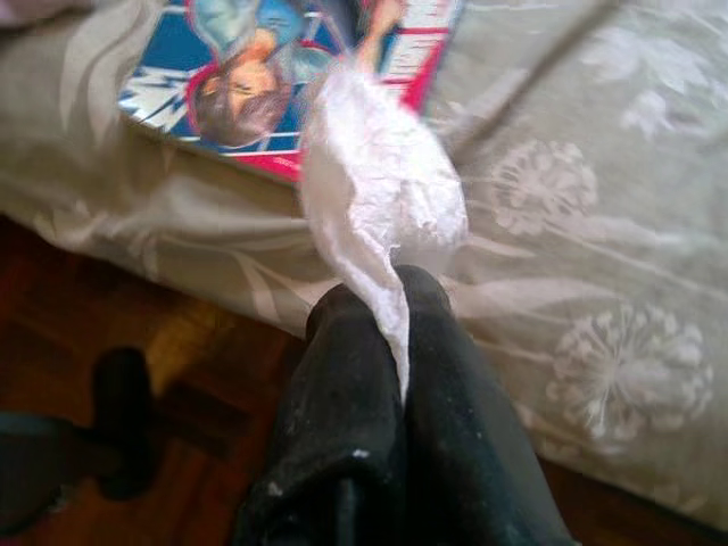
Can you measure pixel (91, 171) to pixel (381, 309) (centimetres)? Just the number.

27.1

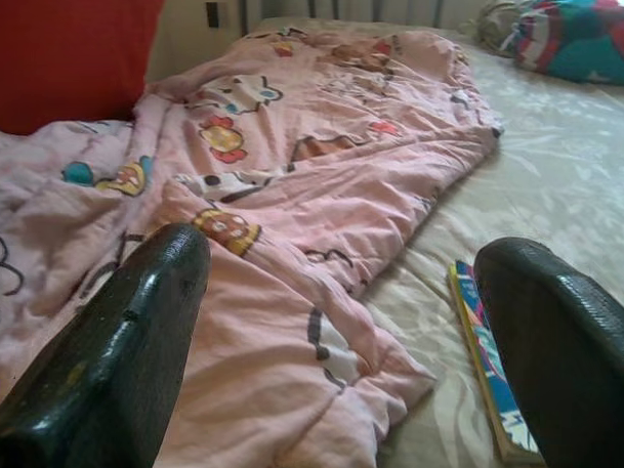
Can you measure pixel (177, 272) to pixel (357, 256) (centimetres)? Just the number.

36.0

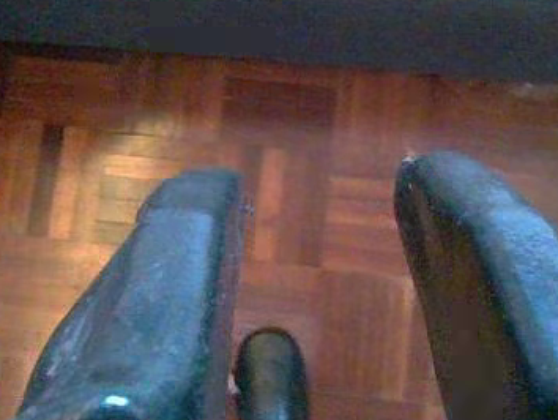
Can you measure pixel (325, 87) to pixel (98, 139) (centimetres)? Just the number.

27.2

